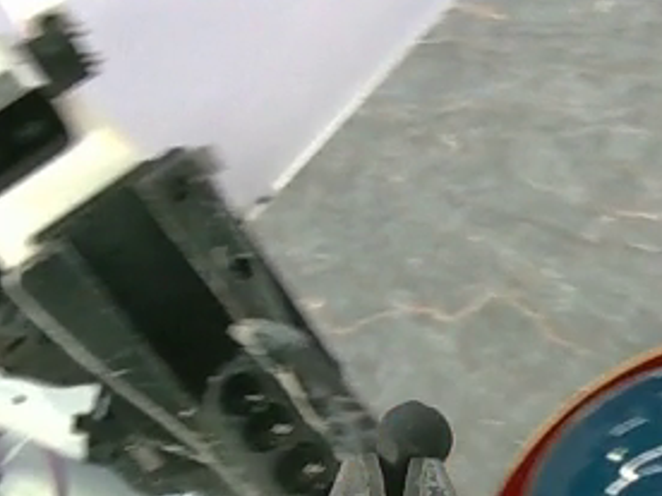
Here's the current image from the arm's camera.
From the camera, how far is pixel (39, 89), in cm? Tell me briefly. The range from the camera to pixel (39, 89) is 30.0 cm.
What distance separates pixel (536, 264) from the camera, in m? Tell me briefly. Pixel (536, 264) appears at a camera distance of 0.614 m.
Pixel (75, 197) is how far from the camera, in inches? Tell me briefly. In camera coordinates, pixel (75, 197) has a depth of 12.8 in.
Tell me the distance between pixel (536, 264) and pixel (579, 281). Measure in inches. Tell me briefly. The straight-line distance between pixel (536, 264) and pixel (579, 281) is 1.5 in.
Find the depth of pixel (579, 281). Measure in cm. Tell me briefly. In this image, the depth of pixel (579, 281) is roughly 58.4 cm.
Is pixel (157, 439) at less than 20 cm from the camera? Nope.
